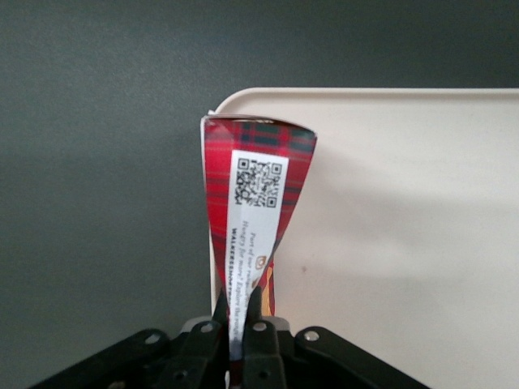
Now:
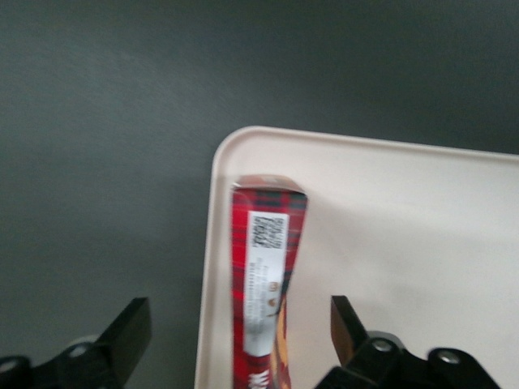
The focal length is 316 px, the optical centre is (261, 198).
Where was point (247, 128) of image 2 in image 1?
[243, 91]
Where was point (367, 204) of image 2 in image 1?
[389, 166]
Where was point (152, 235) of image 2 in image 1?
[149, 227]
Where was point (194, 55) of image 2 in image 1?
[171, 13]
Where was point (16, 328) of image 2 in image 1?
[16, 342]
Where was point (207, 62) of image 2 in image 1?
[187, 20]
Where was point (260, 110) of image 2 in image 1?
[255, 70]
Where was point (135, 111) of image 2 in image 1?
[112, 88]
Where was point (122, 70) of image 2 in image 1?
[91, 42]
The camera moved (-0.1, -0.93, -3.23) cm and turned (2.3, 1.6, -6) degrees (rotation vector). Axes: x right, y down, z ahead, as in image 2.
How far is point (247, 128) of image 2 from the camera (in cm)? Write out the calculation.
In image 1: (243, 91)
Lens distortion: small
Without the rotation = (243, 91) rotated by (-2.3, -1.6, 6) degrees = (245, 103)
Shift in y = 103 − 128 = -25 px
Pixels from centre = 103 − 198 = -95 px
Depth = (focal length × move down − pixels from centre × move ahead) ÷ shift = (316 × (-0.93) − (-95) × (-3.23)) ÷ (-25) = (-293.88 − 306.85) ÷ (-25) = -600.73 ÷ (-25) = 24.0 cm
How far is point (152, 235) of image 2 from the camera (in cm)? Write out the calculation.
In image 1: (149, 227)
Lens distortion: small
Without the rotation = (149, 227) rotated by (-2.3, -1.6, 6) degrees = (135, 228)
Shift in x = 135 − 152 = -17 px
Pixels from centre = 135 − 261 = -126 px
Depth = (focal length × move right − pixels from centre × move ahead) ÷ shift = (316 × (-0.1) − (-126) × (-3.23)) ÷ (-17) = (-31.6 − 406.98) ÷ (-17) = -438.58 ÷ (-17) = 25.8 cm
